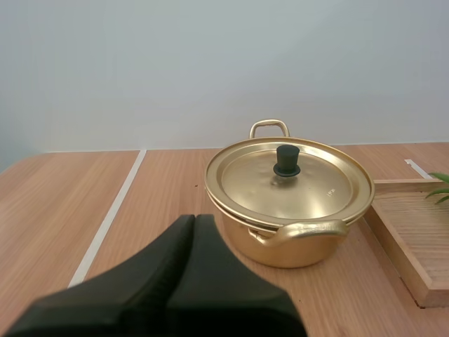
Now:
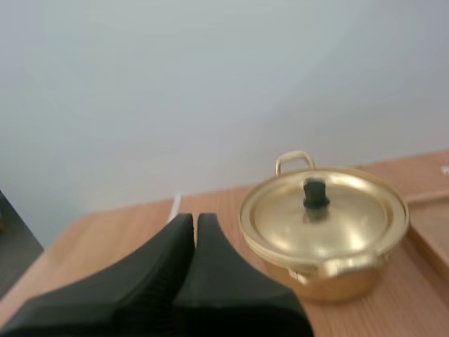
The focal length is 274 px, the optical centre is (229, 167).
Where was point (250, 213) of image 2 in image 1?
[217, 171]
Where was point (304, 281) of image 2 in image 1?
[263, 241]
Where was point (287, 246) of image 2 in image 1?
[251, 207]
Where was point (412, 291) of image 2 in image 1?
[361, 265]
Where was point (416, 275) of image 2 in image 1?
[367, 251]
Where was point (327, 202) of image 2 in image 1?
[297, 170]
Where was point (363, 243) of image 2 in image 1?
[327, 213]
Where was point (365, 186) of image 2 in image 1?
[336, 161]
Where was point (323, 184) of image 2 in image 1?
[297, 150]
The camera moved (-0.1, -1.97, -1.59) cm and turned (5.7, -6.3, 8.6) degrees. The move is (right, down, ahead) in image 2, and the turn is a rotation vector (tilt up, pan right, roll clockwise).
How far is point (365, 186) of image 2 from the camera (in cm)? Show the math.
In image 1: (336, 161)
Lens distortion: small
Without the rotation = (336, 161) rotated by (-5.7, 6.3, -8.6) degrees = (372, 169)
Disparity in y = 169 - 186 = -17 px
Pixels from centre = 169 - 167 = 2 px
Depth = (focal length · move down - pixels from centre · move ahead) / disparity = (274 · (-1.97) - 2 · (-1.59)) / (-17) = (-539.78 - (-3.18)) / (-17) = -536.6 / (-17) = 31.6 cm
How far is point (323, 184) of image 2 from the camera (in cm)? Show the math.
In image 1: (297, 150)
Lens distortion: small
Without the rotation = (297, 150) rotated by (-5.7, 6.3, -8.6) degrees = (328, 165)
Disparity in y = 165 - 184 = -19 px
Pixels from centre = 165 - 167 = -2 px
Depth = (focal length · move down - pixels from centre · move ahead) / disparity = (274 · (-1.97) - (-2) · (-1.59)) / (-19) = (-539.78 - 3.18) / (-19) = -542.96 / (-19) = 28.6 cm
